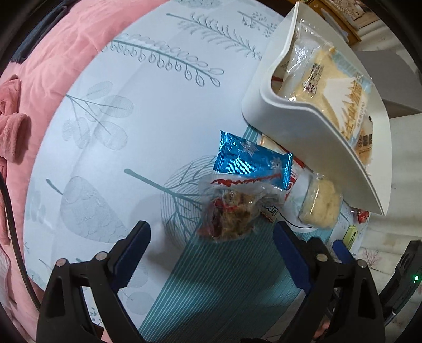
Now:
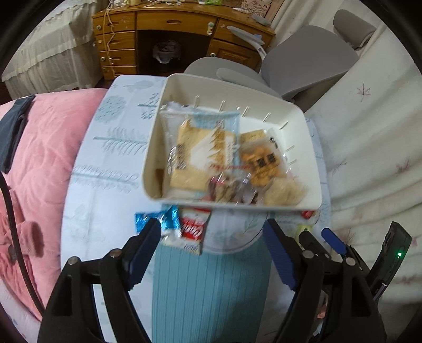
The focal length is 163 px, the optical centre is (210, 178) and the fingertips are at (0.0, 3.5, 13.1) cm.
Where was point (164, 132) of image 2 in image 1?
[294, 44]
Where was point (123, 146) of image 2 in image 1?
[211, 34]
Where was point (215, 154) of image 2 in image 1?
[349, 103]
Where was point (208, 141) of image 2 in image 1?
[346, 85]
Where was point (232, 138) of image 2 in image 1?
[366, 100]
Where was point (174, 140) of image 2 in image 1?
[307, 58]
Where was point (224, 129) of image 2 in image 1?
[362, 86]
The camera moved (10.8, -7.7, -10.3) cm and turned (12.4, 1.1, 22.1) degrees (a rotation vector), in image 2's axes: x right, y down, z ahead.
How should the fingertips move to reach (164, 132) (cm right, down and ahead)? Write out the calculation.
Same point in image 1: (294, 44)
Lens distortion: too large to triangulate
Estimated depth ≈ 25.8 cm
Right of the camera ≈ -7.7 cm
Down from the camera ≈ -7.7 cm
From the fingertips = (right, down, depth) - fingertips = (-7.7, -7.7, 25.8) - (0.0, 3.5, 13.1) = (-7.7, -11.2, 12.7) cm
Between the fingers? no
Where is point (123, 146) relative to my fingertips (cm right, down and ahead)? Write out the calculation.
Same point in image 1: (211, 34)
Lens distortion: too large to triangulate
Estimated depth ≈ 29.1 cm
Right of the camera ≈ -17.5 cm
Down from the camera ≈ -6.5 cm
From the fingertips = (right, down, depth) - fingertips = (-17.5, -6.5, 29.1) - (0.0, 3.5, 13.1) = (-17.5, -10.0, 16.0) cm
Between the fingers? no
